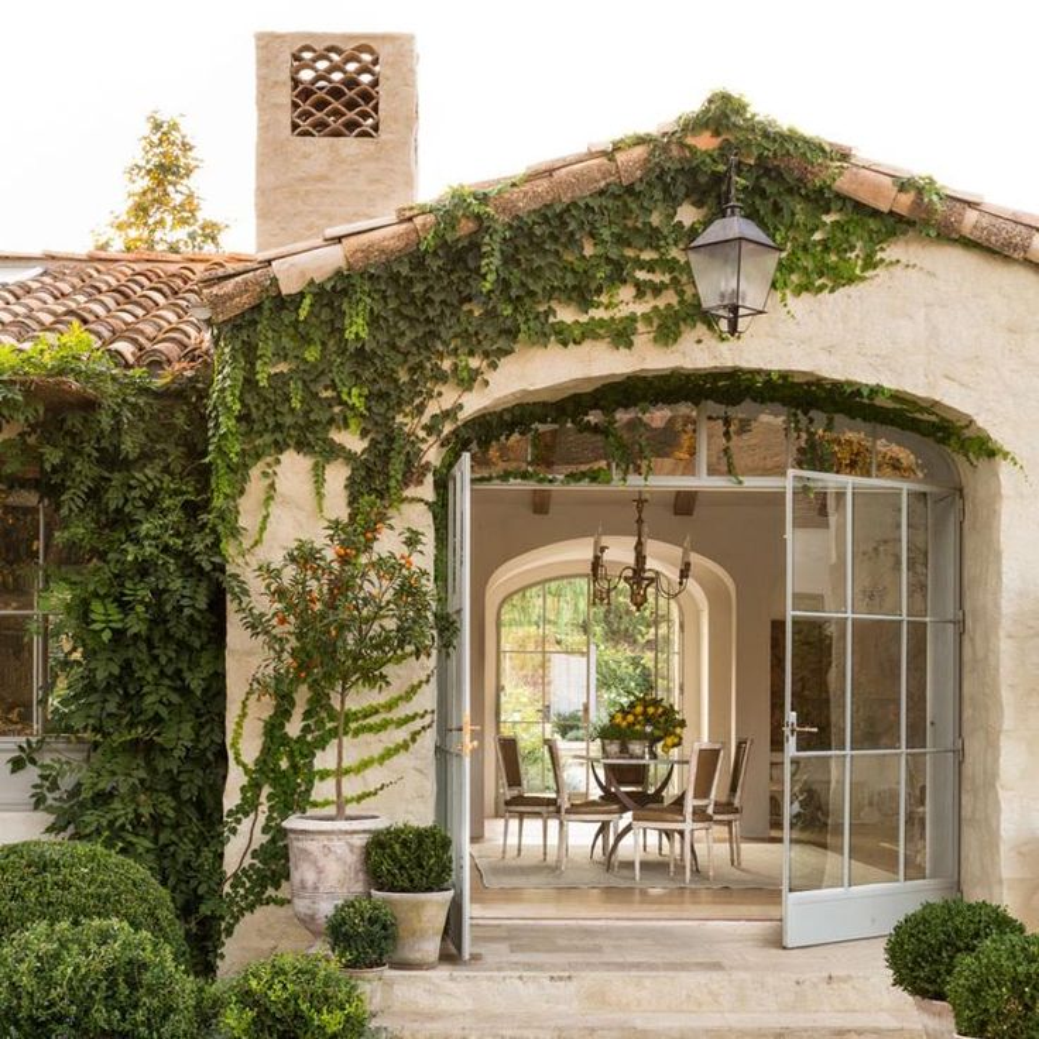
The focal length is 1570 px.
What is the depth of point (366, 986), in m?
7.109
